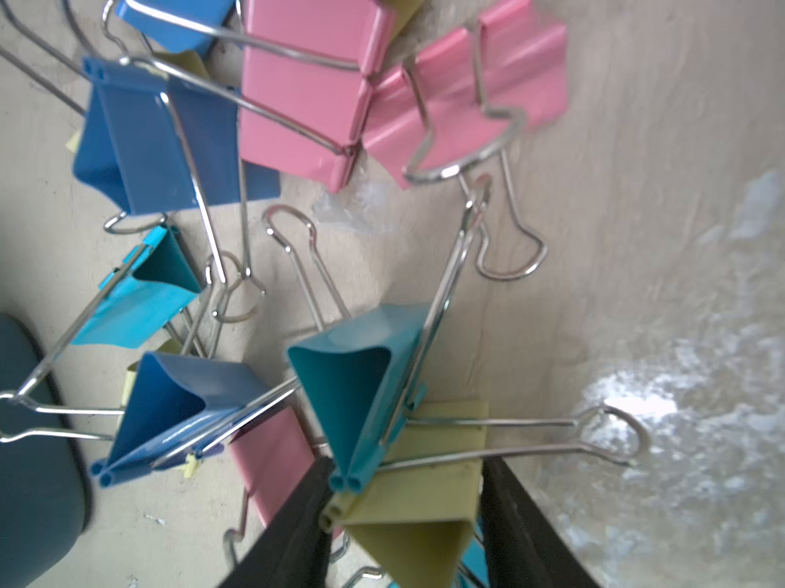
<question>Please identify which of the pink clip at (343,29) and the blue clip at (160,425) is closest to the gripper fingertips.</question>
<answer>The blue clip</answer>
